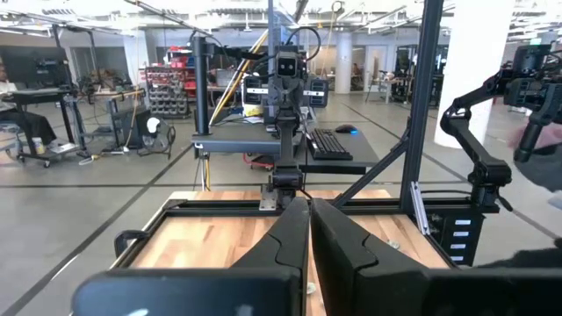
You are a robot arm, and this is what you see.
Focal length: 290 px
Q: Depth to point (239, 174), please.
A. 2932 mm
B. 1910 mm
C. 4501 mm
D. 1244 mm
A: A
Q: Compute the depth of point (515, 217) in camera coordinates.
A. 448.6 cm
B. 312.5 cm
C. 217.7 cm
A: C
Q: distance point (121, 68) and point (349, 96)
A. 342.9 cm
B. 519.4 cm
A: A
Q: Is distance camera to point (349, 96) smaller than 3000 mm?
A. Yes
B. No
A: B
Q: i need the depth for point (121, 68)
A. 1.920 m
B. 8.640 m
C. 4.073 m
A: C
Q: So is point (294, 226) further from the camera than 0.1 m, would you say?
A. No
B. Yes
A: A
